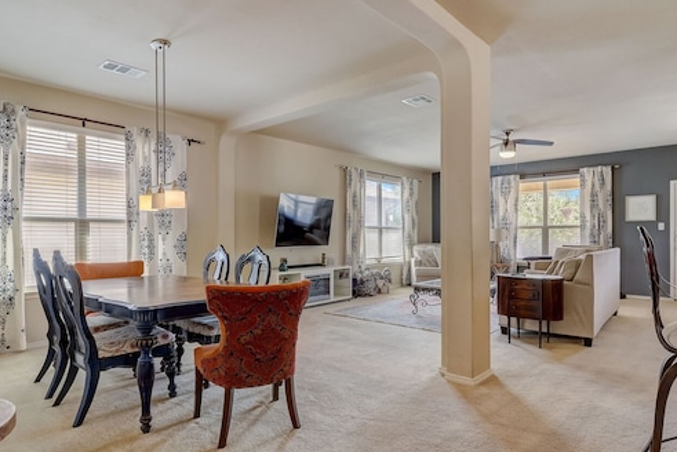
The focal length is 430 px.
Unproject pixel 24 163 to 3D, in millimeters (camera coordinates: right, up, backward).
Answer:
(-2936, 579, -4323)

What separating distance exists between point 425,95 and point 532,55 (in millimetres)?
1250

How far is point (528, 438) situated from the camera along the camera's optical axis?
2.21m

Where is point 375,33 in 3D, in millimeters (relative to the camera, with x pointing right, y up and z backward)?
(280, 1394, -3217)

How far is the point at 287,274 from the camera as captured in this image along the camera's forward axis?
6456mm

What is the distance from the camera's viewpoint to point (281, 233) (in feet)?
21.3

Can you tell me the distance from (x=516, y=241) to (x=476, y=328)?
5.65 meters

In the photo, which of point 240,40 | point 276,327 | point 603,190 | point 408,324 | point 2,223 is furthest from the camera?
point 603,190

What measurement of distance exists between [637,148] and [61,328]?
817cm

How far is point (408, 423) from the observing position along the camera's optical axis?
245 cm

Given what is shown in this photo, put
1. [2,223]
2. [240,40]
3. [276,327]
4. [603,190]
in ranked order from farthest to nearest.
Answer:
1. [603,190]
2. [2,223]
3. [240,40]
4. [276,327]

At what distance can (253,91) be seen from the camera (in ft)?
15.0

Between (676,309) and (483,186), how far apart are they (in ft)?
15.7

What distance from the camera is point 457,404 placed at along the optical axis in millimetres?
2703

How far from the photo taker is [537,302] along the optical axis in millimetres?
4156

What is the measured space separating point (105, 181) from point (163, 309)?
121 inches

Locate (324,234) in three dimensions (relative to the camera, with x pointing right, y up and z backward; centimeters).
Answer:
(-21, -16, -717)

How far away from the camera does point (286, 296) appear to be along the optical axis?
224cm

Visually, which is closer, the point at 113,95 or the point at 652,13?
the point at 652,13

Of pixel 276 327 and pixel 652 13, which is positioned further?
pixel 652 13

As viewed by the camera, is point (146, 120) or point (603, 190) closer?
point (146, 120)

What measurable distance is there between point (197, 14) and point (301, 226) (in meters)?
4.03

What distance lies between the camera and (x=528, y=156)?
773cm
